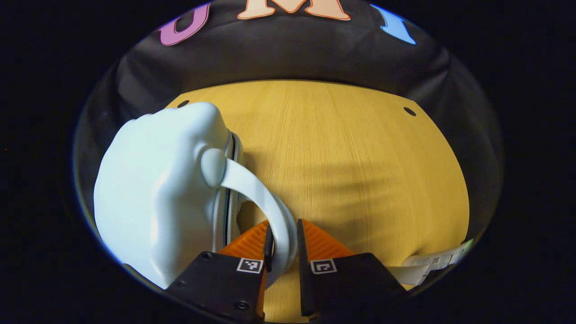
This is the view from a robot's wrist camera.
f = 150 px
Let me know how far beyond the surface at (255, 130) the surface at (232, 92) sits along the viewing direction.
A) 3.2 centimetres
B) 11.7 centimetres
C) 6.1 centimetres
B
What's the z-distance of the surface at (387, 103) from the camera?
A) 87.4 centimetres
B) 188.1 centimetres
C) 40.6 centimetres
C
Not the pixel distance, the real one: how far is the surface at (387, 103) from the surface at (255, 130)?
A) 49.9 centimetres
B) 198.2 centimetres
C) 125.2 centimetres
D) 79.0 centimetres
A
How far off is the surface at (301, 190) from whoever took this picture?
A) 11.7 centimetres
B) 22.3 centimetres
B
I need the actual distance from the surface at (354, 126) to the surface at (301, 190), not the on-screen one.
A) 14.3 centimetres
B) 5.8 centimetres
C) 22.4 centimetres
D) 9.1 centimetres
C
